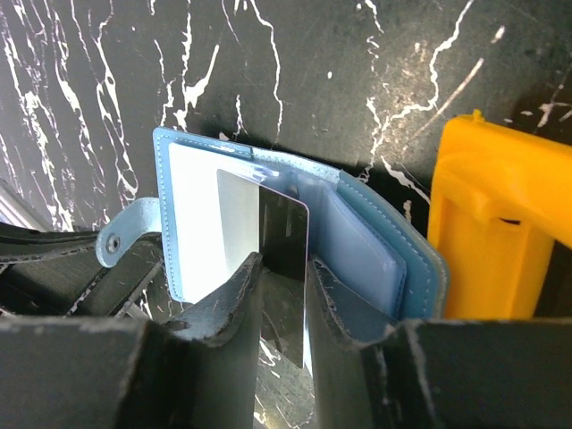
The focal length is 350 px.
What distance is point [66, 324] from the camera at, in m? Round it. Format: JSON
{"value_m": 0.03}

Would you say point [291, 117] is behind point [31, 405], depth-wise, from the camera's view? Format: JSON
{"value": true}

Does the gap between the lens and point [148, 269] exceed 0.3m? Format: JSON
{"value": false}

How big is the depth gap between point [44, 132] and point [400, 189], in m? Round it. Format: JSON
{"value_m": 0.19}

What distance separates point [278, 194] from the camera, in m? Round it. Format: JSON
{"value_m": 0.13}

